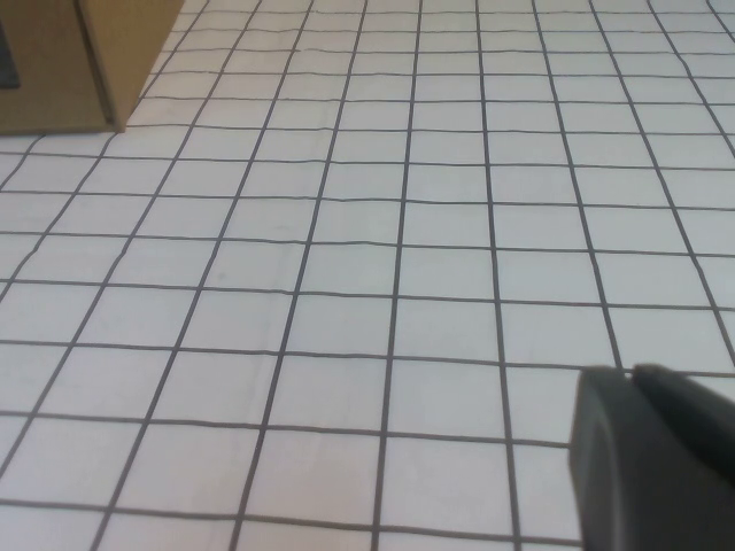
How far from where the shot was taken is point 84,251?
0.363 meters

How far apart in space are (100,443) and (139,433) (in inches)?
0.58

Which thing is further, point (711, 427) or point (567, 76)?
point (567, 76)

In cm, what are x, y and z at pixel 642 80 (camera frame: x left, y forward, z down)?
(-19.2, 47.4, -13.7)

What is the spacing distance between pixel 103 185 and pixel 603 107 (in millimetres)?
315

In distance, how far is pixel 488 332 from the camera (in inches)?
12.14

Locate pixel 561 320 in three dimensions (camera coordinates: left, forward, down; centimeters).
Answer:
(-9.1, 31.2, 1.7)

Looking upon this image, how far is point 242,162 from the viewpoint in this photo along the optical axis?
420 mm

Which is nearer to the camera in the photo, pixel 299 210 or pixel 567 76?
pixel 299 210

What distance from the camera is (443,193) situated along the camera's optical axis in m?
0.389

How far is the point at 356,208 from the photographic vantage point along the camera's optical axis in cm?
38.2

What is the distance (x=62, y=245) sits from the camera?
36.8cm

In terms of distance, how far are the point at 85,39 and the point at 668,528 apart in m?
0.421

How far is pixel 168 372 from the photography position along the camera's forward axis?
11.78 inches

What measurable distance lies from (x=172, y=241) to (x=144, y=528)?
0.164m

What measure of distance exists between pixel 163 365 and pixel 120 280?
65 millimetres

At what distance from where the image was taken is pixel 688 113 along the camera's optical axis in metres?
0.441

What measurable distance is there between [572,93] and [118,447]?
0.360m

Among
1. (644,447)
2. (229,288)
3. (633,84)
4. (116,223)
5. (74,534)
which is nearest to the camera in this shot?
(644,447)

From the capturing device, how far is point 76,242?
369 millimetres

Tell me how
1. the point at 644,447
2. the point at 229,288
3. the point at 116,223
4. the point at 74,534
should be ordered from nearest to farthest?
1. the point at 644,447
2. the point at 74,534
3. the point at 229,288
4. the point at 116,223

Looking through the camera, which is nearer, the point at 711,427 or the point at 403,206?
the point at 711,427

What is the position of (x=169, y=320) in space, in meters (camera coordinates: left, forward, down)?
(0.087, 0.322, 0.018)
